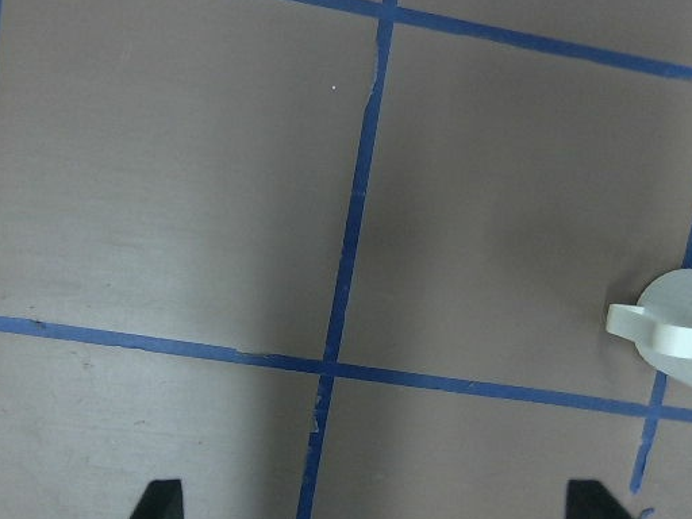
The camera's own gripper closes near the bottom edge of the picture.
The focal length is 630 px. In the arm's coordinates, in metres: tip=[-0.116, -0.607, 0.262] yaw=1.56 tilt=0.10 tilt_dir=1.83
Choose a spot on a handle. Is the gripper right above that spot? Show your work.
Handle: pixel (629, 322)
Spot straight below the gripper: (304, 324)
Error right in the image ≈ 0.203 m
Error up in the image ≈ 0.000 m
Image right, in the arm's axes = (cos(yaw), sin(yaw)) = (cos(1.56), sin(1.56)) = (0.011, 1.000)
Image up, in the arm's axes = (-sin(yaw), cos(yaw)) = (-1.000, 0.011)
Move = error right · image right + error up · image up = 0.203 · (0.011, 1.000) + 0.000 · (-1.000, 0.011) = (0.002, 0.203) m
Target = tip + move = (-0.116, -0.607) + (0.002, 0.203) = (-0.114, -0.404) m
Distance to move = √(0.002² + 0.203²) = 0.203 m
Lined up (within 0.02 m)? 0.203 ≥ 0.02, so no
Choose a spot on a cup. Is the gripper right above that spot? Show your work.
Cup: pixel (688, 325)
Spot straight below the gripper: (304, 324)
Error right in the image ≈ 0.227 m
Error up in the image ≈ 0.001 m
Image right, in the arm's axes = (cos(yaw), sin(yaw)) = (cos(1.56), sin(1.56)) = (0.011, 1.000)
Image up, in the arm's axes = (-sin(yaw), cos(yaw)) = (-1.000, 0.011)
Move = error right · image right + error up · image up = 0.227 · (0.011, 1.000) + 0.001 · (-1.000, 0.011) = (0.001, 0.227) m
Target = tip + move = (-0.116, -0.607) + (0.001, 0.227) = (-0.115, -0.380) m
Distance to move = √(0.001² + 0.227²) = 0.227 m
Lined up (within 0.02 m)? 0.227 ≥ 0.02, so no
